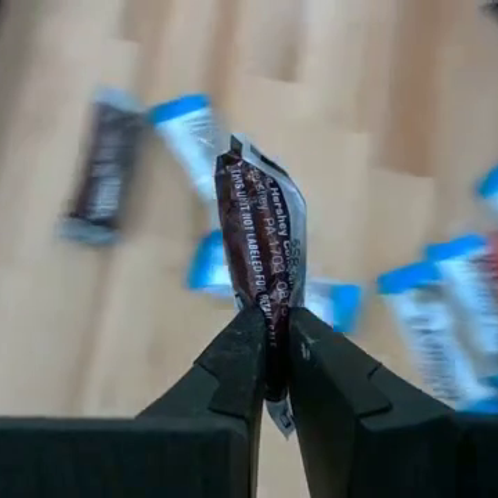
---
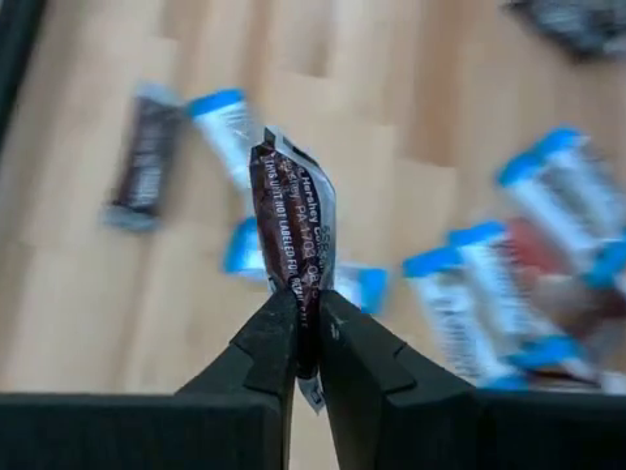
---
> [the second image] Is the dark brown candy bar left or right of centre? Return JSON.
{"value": "left"}
